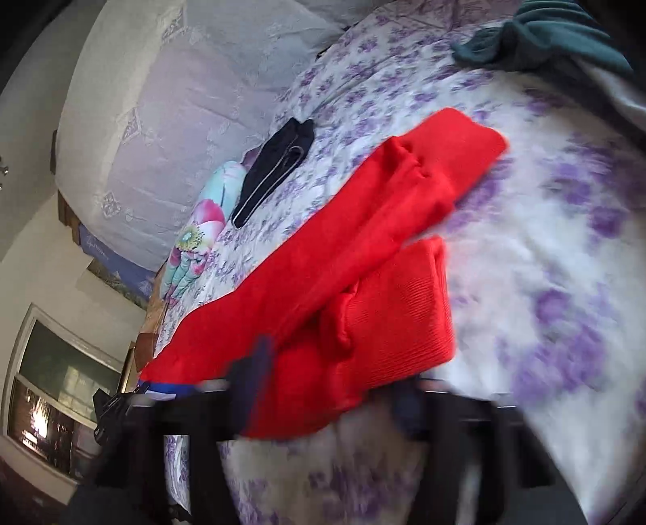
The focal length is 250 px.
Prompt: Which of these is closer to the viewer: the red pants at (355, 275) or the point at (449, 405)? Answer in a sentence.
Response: Between the red pants at (355, 275) and the point at (449, 405), the lens is nearest to the point at (449, 405).

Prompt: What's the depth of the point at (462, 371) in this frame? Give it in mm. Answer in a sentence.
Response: The camera is separated from the point at (462, 371) by 83 mm.

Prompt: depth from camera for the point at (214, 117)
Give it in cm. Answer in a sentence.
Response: The point at (214, 117) sits 66.7 cm from the camera.

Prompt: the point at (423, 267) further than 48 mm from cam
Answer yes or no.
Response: yes

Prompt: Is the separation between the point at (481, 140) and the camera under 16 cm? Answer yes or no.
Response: yes

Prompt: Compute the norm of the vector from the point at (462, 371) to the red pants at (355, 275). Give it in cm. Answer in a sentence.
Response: The 3D distance between the point at (462, 371) and the red pants at (355, 275) comes to 6.8 cm.

